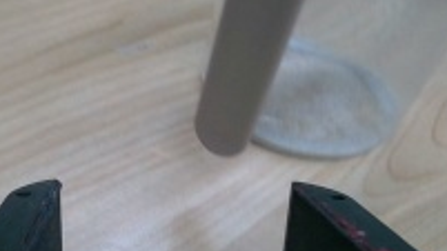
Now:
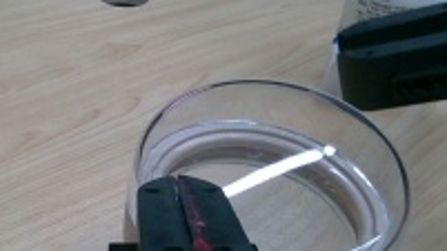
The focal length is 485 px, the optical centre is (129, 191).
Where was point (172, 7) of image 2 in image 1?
out of view
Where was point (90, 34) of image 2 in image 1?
out of view
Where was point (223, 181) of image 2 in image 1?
out of view
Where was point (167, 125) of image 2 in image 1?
out of view
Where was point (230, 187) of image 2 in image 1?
out of view
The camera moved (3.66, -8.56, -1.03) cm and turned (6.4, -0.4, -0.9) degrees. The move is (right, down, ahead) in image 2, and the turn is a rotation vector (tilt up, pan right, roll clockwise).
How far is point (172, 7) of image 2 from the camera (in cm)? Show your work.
Same point in image 1: out of view, so can't triangulate
Depth by eye ≈ 45.7 cm
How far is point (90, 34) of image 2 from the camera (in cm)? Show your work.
Same point in image 1: out of view, so can't triangulate
Depth by eye ≈ 40.7 cm
